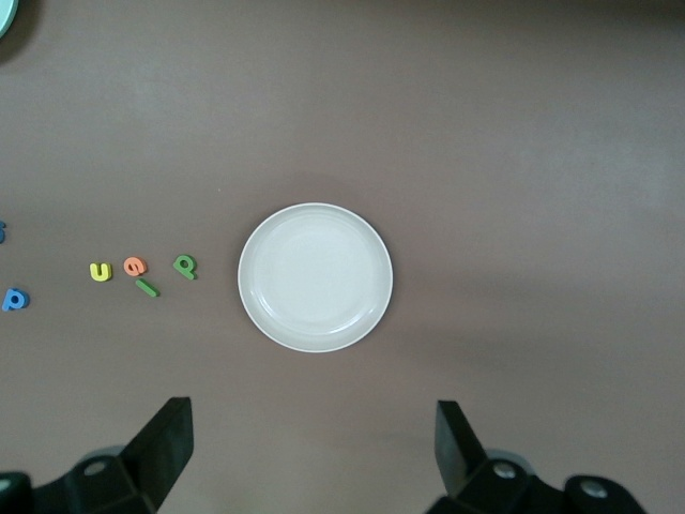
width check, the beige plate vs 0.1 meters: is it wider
Yes
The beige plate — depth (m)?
Roughly 0.551 meters
